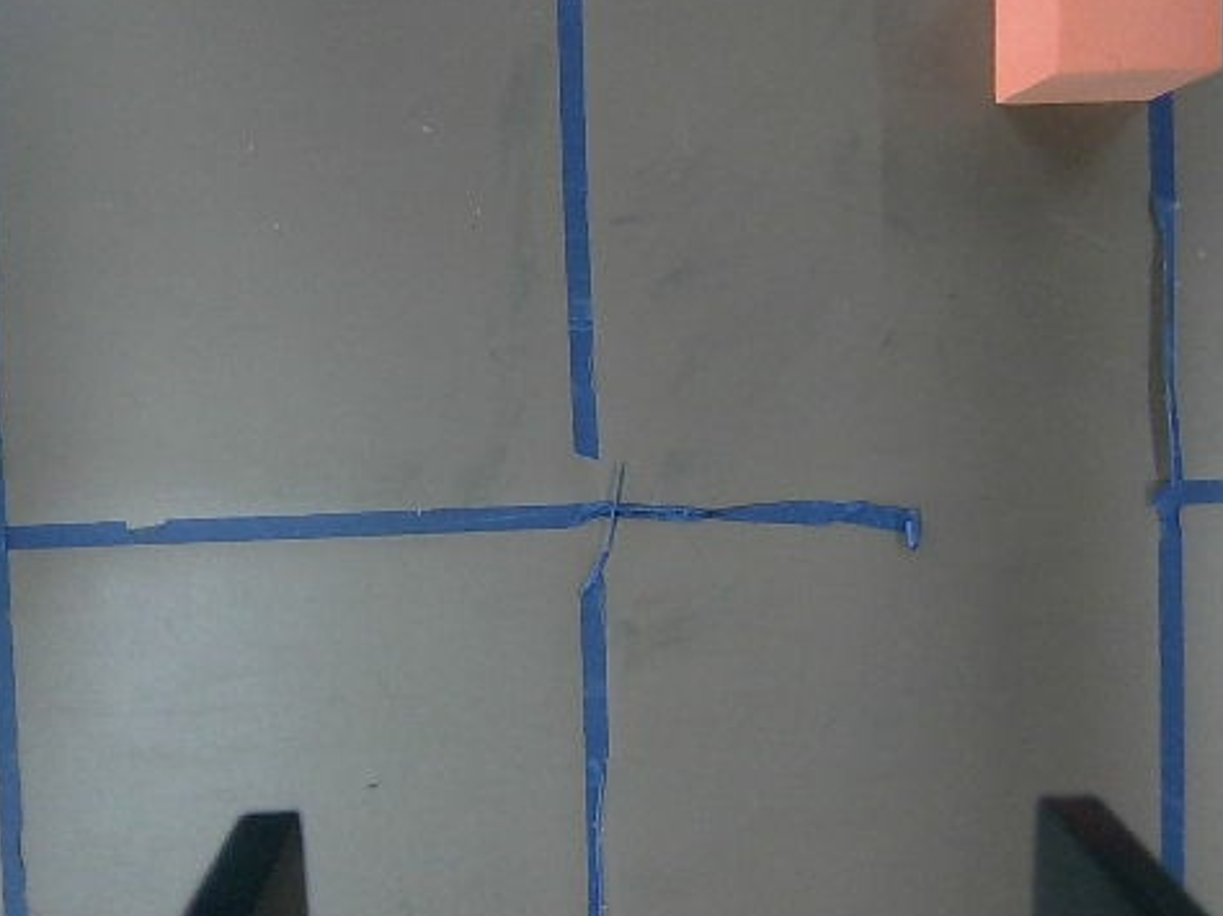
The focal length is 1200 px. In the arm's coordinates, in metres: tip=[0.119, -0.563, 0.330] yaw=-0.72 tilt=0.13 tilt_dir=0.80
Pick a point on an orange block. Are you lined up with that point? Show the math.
Orange block: pixel (1110, 3)
Going straight down, the gripper lands at: (606, 559)
Gap right in the picture ≈ 0.182 m
Gap up in the picture ≈ 0.200 m
Picture right, in the arm's axes = (cos(yaw), sin(yaw)) = (cos(-0.72), sin(-0.72)) = (0.752, -0.659)
Picture up, in the arm's axes = (-sin(yaw), cos(yaw)) = (0.659, 0.752)
Move = gap right * picture right + gap up * picture up = 0.182 * (0.752, -0.659) + 0.200 * (0.659, 0.752) = (0.269, 0.030) m
New position = tip + move = (0.119, -0.563) + (0.269, 0.030) = (0.388, -0.533) m
Length of the move = sqrt(0.269^2 + 0.030^2) = 0.271 m
Lined up (within 0.02 m)? 0.271 >= 0.02, so no
